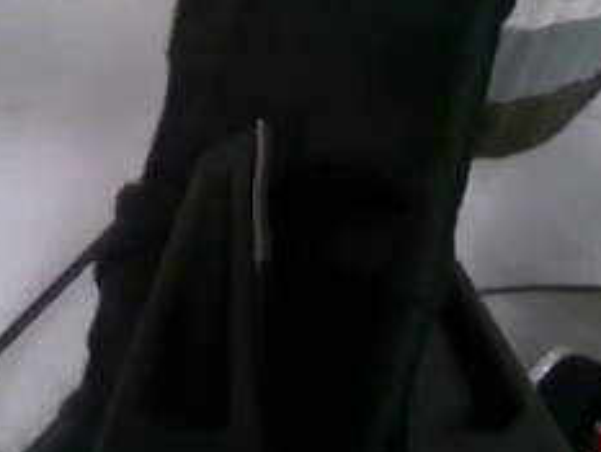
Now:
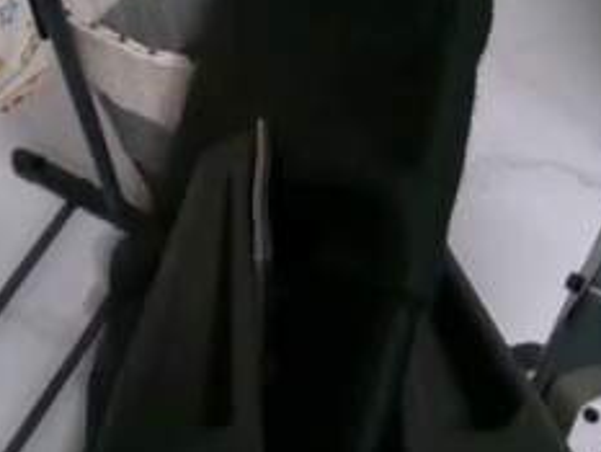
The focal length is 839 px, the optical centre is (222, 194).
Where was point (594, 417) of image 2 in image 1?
out of view
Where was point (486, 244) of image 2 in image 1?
out of view
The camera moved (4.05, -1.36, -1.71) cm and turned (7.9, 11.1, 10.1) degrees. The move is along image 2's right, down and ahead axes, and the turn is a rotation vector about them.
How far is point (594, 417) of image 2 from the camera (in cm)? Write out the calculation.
Same point in image 1: out of view, so can't triangulate
Estimated depth ≈ 39.9 cm
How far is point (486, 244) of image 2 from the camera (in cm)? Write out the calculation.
Same point in image 1: out of view, so can't triangulate
Estimated depth ≈ 124.7 cm
